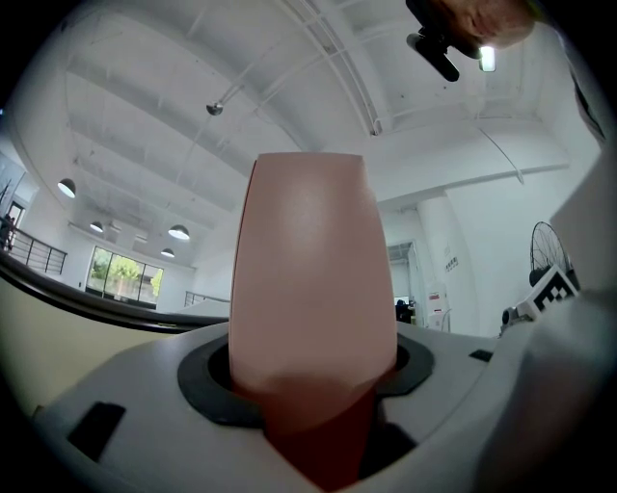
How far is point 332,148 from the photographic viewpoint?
7.182 ft

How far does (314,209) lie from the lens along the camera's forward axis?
0.08 meters

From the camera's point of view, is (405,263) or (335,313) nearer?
(335,313)

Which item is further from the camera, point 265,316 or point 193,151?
point 193,151

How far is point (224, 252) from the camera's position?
3595mm

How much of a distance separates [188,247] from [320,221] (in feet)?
20.72

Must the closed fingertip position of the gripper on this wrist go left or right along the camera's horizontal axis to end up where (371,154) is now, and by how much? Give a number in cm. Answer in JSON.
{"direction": "right", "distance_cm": 86.0}

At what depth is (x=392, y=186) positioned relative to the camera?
1446 mm

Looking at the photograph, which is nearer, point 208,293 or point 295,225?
point 295,225

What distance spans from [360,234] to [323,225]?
2.0 cm

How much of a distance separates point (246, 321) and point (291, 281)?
0.097 ft

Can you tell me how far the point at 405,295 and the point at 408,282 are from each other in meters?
0.35

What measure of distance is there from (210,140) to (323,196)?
331.4 cm

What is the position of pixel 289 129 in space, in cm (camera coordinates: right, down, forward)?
(-30.9, -187.9, 194.8)

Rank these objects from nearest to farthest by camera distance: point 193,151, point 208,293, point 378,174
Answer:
1. point 378,174
2. point 193,151
3. point 208,293

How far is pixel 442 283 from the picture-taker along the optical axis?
1720mm

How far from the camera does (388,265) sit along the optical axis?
0.226 feet

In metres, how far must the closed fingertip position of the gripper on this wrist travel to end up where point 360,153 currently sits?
2.36

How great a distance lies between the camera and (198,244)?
14.855ft

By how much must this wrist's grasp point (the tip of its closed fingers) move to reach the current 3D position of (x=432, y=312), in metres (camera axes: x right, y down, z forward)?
(1.851, 0.945, 1.584)

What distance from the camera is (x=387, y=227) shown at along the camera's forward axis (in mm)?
3192

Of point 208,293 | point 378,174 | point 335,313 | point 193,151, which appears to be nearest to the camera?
point 335,313

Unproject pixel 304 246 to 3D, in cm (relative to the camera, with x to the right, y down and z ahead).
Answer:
(-0.2, 0.0, 7.4)

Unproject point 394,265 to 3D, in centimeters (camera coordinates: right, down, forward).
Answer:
(245.9, 53.9, 380.8)

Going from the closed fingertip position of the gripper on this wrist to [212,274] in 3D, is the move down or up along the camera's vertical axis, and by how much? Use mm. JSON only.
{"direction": "down", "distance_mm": 763}

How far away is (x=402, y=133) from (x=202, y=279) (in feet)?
19.70

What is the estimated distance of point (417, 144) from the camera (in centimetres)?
137.7
